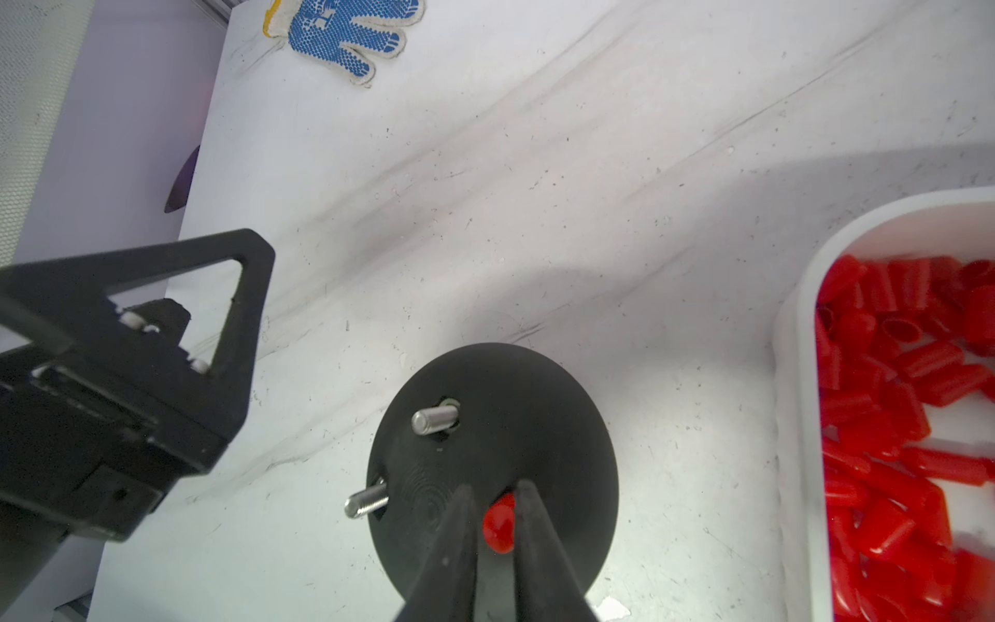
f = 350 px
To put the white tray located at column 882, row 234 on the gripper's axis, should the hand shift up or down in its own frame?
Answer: up
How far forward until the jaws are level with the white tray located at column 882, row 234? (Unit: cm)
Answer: 8.2 cm
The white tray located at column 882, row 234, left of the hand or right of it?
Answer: right
